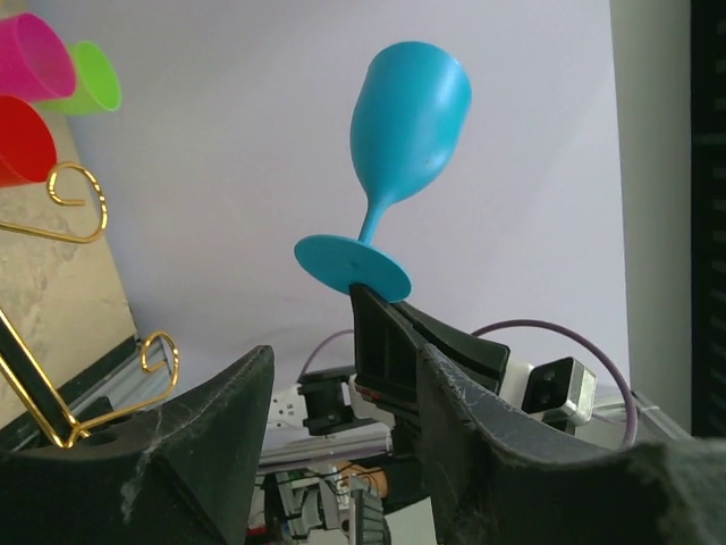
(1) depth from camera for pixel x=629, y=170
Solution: 1859 mm
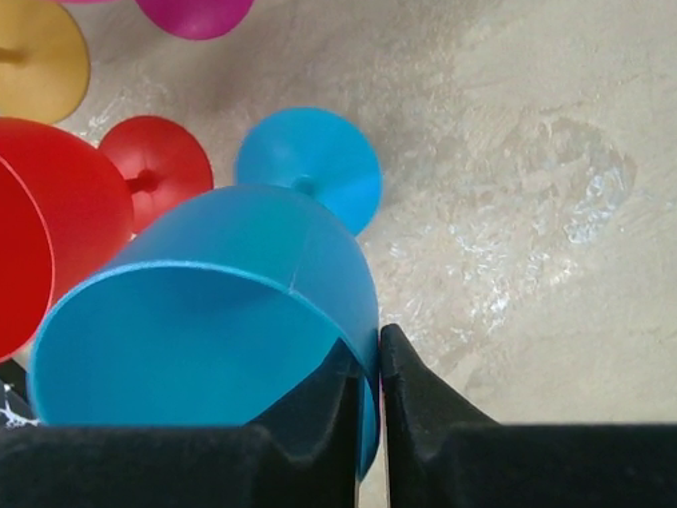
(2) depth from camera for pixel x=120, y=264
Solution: 111 mm
